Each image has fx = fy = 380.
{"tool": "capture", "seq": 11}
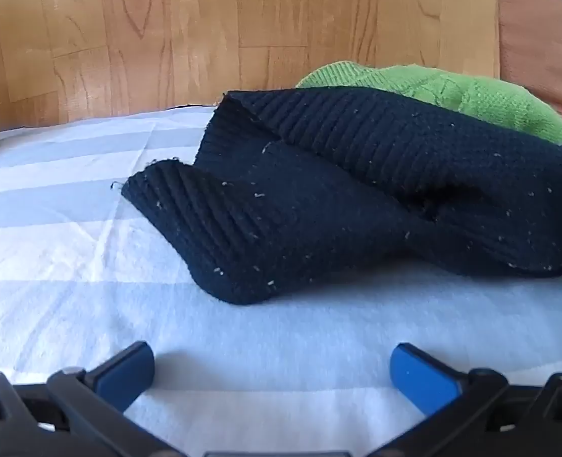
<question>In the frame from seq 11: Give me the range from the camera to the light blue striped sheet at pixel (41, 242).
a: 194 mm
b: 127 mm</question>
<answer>a</answer>
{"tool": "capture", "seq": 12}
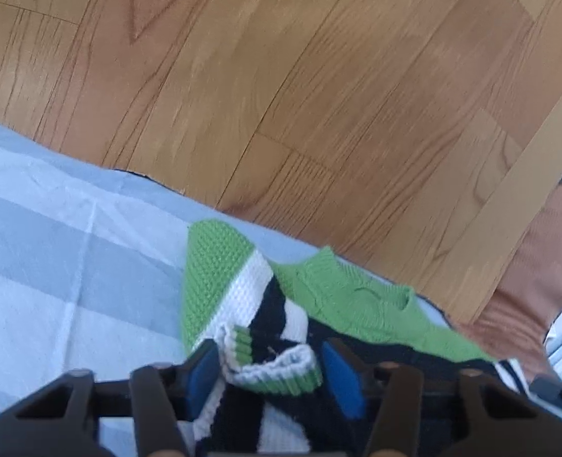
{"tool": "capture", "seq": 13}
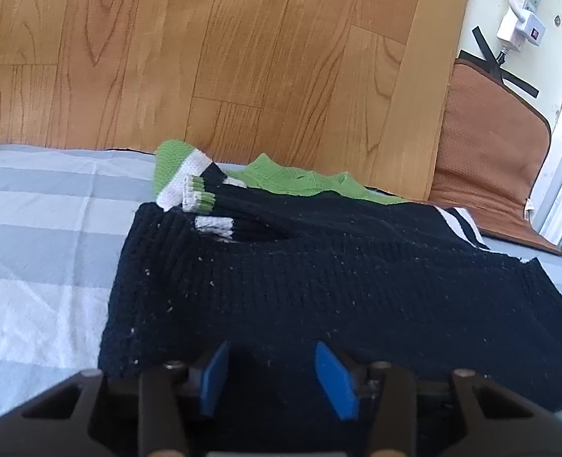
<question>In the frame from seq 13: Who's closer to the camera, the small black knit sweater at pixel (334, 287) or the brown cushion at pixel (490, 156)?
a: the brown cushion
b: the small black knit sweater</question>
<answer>b</answer>
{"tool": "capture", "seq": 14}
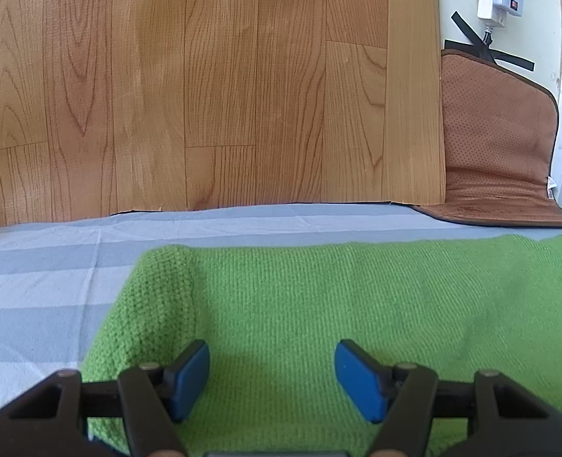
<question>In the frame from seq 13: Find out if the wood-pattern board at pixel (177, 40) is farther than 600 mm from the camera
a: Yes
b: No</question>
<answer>b</answer>
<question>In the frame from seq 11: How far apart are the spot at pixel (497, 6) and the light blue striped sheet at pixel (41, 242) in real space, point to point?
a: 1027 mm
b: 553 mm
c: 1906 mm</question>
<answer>b</answer>
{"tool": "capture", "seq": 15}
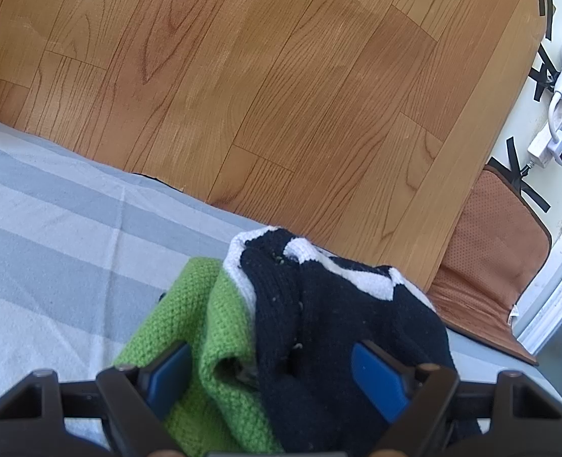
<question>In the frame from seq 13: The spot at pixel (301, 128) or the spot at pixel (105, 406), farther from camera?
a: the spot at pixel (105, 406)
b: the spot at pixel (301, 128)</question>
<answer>b</answer>
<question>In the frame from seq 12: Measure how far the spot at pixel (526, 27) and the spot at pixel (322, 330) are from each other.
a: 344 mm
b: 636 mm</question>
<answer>a</answer>
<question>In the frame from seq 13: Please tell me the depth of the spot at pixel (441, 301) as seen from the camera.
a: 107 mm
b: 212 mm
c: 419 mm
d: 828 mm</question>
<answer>b</answer>
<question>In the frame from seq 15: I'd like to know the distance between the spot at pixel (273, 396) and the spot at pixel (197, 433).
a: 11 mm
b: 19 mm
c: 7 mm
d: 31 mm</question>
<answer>d</answer>
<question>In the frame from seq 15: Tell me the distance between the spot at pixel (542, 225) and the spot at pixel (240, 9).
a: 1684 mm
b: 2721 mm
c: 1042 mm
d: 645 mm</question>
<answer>d</answer>
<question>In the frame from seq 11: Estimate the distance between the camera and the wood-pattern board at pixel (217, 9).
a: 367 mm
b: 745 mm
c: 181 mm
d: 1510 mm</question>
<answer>a</answer>
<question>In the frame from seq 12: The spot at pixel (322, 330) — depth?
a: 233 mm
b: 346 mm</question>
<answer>a</answer>
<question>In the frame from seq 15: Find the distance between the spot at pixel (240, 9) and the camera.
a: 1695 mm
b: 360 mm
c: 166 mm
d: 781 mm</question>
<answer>b</answer>
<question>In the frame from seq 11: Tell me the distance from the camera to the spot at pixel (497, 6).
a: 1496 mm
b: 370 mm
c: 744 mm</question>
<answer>b</answer>
